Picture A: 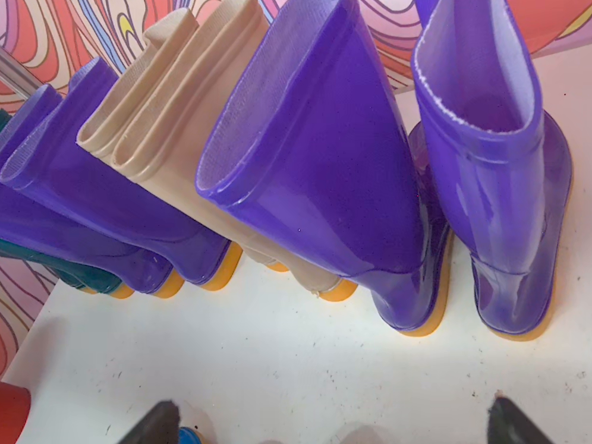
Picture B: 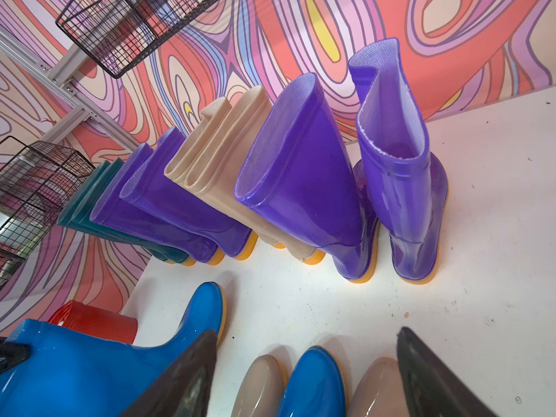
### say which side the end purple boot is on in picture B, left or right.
right

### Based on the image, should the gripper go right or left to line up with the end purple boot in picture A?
right

